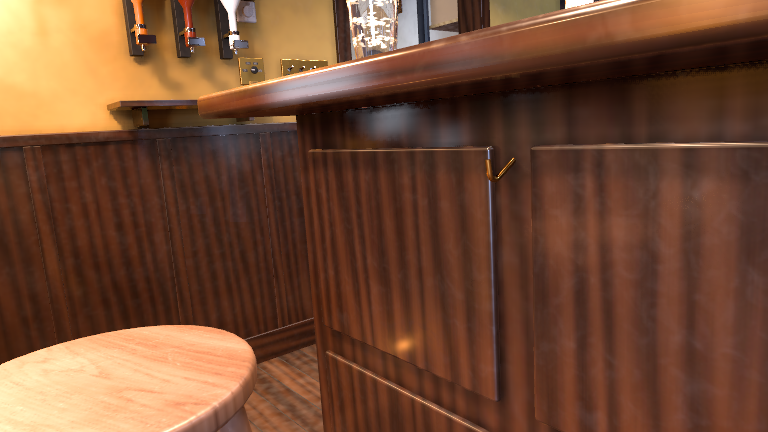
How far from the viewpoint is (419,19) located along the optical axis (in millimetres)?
4478

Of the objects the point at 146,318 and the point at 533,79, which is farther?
the point at 146,318

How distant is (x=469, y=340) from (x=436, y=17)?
3.032 metres

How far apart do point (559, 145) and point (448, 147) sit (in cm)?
19.1

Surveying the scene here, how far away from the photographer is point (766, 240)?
50.1 centimetres

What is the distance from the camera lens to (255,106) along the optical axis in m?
0.849

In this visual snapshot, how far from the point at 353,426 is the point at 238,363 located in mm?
637

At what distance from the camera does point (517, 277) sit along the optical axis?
2.479 ft

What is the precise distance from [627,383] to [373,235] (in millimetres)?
495

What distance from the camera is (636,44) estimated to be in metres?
0.379

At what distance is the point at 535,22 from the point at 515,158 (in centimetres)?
30.5

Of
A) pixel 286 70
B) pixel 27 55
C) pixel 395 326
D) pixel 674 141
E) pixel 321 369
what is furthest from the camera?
pixel 286 70

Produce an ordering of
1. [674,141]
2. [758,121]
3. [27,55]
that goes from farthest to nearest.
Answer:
[27,55] → [674,141] → [758,121]

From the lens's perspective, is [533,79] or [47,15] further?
[47,15]

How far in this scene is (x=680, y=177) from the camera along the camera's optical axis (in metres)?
0.552

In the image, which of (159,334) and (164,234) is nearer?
(159,334)

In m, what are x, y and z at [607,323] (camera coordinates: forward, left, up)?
(0.641, -0.271, -0.131)

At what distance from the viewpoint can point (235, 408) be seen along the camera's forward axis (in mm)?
521

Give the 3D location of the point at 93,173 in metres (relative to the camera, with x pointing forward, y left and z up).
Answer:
(1.859, 1.022, 0.150)

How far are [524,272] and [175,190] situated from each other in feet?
5.398

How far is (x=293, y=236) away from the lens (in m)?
2.392

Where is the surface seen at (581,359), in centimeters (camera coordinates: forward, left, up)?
(67.7, -25.3, -18.4)

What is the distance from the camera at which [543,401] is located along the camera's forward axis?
28.91 inches
